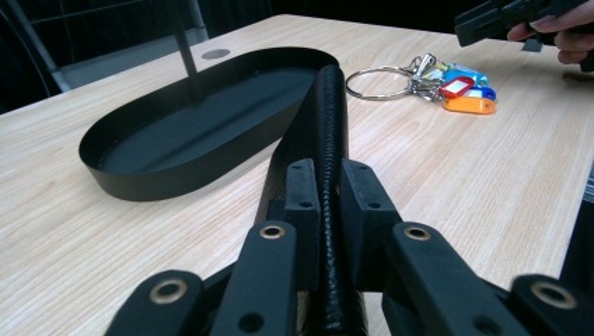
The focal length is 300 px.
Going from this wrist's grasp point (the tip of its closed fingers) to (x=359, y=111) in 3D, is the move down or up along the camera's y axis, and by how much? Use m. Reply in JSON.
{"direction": "up", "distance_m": 0.068}

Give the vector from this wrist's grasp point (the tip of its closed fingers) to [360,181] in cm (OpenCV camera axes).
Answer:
(0.9, -0.3, -2.1)

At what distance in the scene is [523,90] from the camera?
0.328 meters

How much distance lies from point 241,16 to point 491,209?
196.5 centimetres

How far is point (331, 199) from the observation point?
11.1 cm

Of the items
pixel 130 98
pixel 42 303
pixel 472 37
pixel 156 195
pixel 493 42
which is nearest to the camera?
pixel 42 303

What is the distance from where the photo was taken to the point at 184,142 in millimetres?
313

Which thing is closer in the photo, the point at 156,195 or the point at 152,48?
the point at 156,195

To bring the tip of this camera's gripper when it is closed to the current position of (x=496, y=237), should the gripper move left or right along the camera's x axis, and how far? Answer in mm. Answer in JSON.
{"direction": "right", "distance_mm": 118}

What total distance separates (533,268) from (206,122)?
0.310 meters

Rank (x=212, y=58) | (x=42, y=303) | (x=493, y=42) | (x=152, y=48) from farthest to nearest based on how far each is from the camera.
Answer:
(x=152, y=48)
(x=212, y=58)
(x=493, y=42)
(x=42, y=303)

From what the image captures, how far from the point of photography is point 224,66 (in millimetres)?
397

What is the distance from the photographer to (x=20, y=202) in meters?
0.263

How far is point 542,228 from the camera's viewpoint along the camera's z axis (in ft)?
0.634

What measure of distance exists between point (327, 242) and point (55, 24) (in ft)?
6.063

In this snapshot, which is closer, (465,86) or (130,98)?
(465,86)

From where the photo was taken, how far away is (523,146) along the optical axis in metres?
0.257

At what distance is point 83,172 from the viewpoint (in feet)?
0.946

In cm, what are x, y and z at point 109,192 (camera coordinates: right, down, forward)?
(-15.7, 2.1, 25.4)

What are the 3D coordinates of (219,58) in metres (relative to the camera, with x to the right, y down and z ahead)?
(-0.129, -0.185, 0.512)

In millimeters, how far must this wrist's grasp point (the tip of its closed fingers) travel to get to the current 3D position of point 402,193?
137

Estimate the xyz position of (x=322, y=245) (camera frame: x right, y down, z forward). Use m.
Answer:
(0.008, 0.024, 0.092)

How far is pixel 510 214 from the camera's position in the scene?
0.670ft

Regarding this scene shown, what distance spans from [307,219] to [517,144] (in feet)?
0.864

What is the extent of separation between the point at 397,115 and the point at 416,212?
13.3cm

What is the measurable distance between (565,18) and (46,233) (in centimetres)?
47.8

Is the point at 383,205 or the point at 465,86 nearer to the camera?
the point at 383,205
